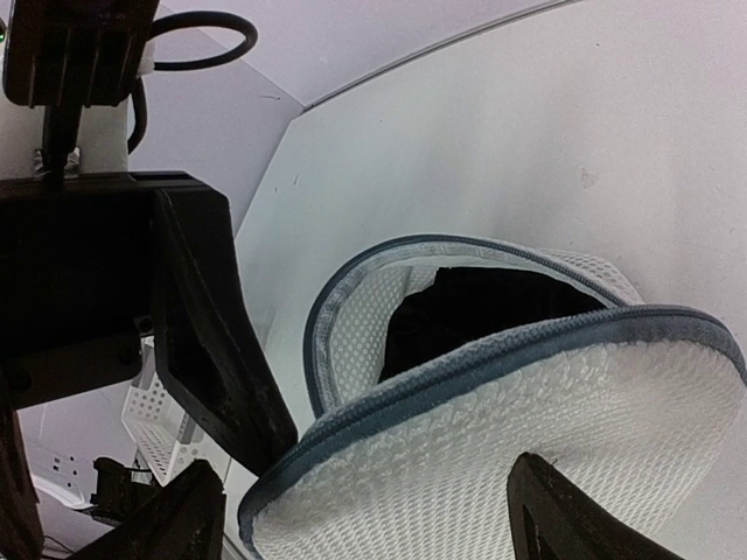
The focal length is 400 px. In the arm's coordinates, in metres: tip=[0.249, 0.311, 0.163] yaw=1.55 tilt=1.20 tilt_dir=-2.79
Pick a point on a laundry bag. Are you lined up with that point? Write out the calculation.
Laundry bag: pixel (424, 420)
Going straight down, the gripper lands at: (368, 480)
Offset right in the image ≈ 0.032 m
Offset up in the image ≈ 0.007 m
Image right, in the arm's axes = (cos(yaw), sin(yaw)) = (cos(1.55), sin(1.55)) = (0.021, 1.000)
Image up, in the arm's axes = (-sin(yaw), cos(yaw)) = (-1.000, 0.021)
Move = offset right × image right + offset up × image up = 0.032 × (0.021, 1.000) + 0.007 × (-1.000, 0.021) = (-0.006, 0.032) m
New position = tip + move = (0.249, 0.311) + (-0.006, 0.032) = (0.243, 0.343) m
Distance to move = √((-0.006)² + 0.032²) = 0.033 m
Lined up (within 0.02 m)? 0.033 ≥ 0.02, so no
